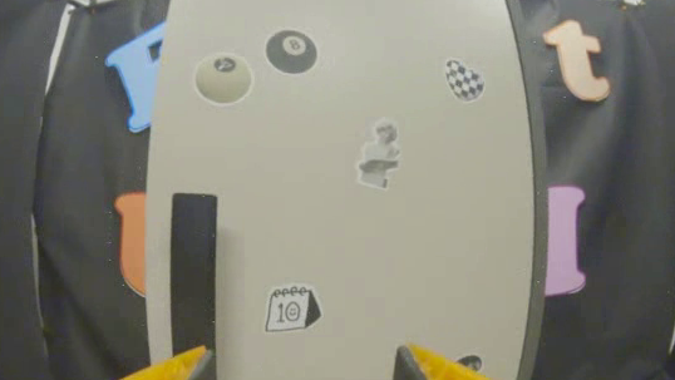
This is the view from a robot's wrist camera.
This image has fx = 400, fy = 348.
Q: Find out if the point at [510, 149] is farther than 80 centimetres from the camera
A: Nope
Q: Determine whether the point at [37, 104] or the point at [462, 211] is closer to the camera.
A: The point at [462, 211]
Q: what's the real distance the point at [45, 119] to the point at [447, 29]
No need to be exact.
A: About 106 centimetres
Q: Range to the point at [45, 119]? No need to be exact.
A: About 89 centimetres
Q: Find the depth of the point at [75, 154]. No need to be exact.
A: About 89 centimetres
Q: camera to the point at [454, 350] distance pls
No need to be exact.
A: About 34 centimetres
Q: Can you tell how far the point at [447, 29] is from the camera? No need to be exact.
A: About 37 centimetres
